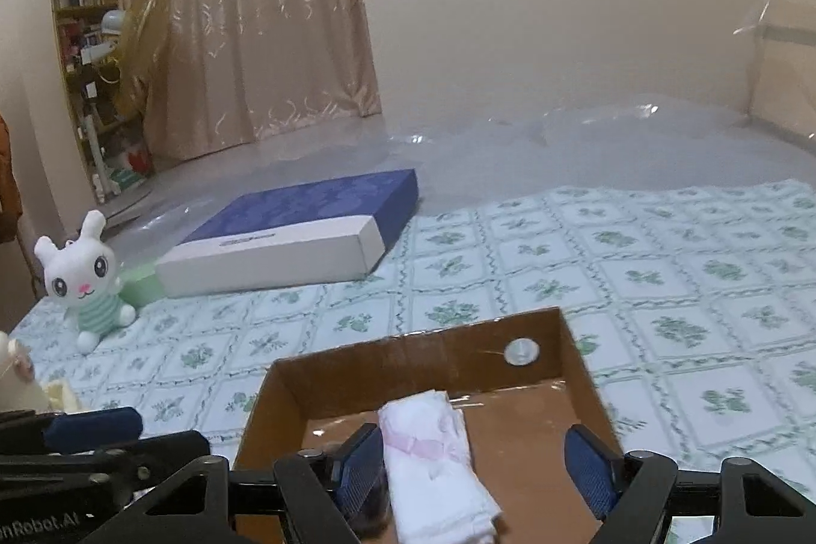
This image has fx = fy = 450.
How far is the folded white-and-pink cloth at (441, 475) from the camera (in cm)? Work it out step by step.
True size ≈ 5.1 cm
Opposite edges: (388, 486), (473, 469)
Apparent size = sqrt((473 - 388)^2 + (486 - 469)^2) = 87 px
Distance from the camera = focal length * true size / apparent size = 450 * 5.1 / 87 = 26.4 cm
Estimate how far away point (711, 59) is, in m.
1.112
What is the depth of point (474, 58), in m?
1.121
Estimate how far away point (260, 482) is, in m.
0.082
